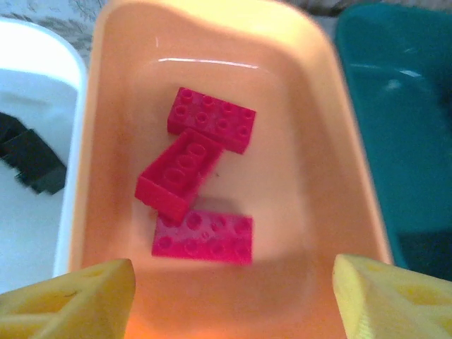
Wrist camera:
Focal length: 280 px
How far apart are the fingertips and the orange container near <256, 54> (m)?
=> 0.201 metres
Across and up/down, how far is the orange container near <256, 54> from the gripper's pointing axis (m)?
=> right 0.022 metres, up 0.058 metres
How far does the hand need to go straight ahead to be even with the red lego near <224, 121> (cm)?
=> 13.3 centimetres
